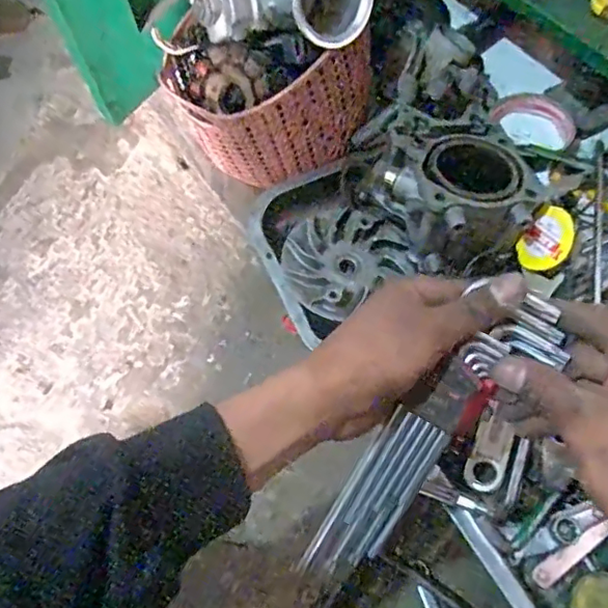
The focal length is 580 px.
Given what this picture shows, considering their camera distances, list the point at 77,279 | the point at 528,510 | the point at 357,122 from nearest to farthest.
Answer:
the point at 528,510
the point at 357,122
the point at 77,279

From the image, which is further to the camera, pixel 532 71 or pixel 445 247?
pixel 532 71

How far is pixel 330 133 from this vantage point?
0.522m

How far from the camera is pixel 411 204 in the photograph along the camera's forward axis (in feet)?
1.527

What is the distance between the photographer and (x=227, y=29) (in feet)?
1.627

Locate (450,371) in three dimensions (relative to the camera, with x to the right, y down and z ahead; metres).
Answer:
(0.079, 0.037, 0.316)

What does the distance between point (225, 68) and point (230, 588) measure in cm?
46.0

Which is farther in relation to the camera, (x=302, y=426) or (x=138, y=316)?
(x=138, y=316)

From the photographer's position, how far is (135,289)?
67.7 cm

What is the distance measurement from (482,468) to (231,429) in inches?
8.94

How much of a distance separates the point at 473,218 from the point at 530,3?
0.835 feet

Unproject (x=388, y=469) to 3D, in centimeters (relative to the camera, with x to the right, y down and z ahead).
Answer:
(5.0, 9.8, 34.5)

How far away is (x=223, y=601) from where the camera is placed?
52.6 centimetres

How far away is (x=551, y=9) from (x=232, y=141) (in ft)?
1.051

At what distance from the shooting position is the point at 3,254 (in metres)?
0.711

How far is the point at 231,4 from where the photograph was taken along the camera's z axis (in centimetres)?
48.3

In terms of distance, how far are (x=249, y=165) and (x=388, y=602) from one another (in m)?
0.410

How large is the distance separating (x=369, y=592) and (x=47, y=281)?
0.496 metres

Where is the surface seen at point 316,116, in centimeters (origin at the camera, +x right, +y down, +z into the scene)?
(1.1, -15.9, 49.8)

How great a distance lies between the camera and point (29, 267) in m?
0.700

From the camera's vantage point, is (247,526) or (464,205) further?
(247,526)

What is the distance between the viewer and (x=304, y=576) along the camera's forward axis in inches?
20.82

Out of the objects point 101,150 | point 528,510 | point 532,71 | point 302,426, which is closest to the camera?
point 302,426
